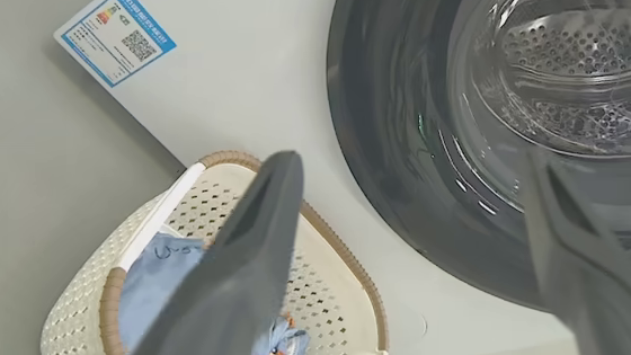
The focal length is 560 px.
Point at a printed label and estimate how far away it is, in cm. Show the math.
Location: (117, 37)
Edges: (92, 10), (142, 67)
Span in pixels = sqrt((142 - 92)^2 + (67 - 10)^2) = 76 px
Actual span: about 6.2 cm
Depth = focal length * actual span / span in pixels = 560 * 6.2 / 76 = 45.7 cm
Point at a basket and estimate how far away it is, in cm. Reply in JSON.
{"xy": [332, 300], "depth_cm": 59.9}
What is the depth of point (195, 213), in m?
0.524
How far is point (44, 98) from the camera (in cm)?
55.0
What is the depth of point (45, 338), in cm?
40.3
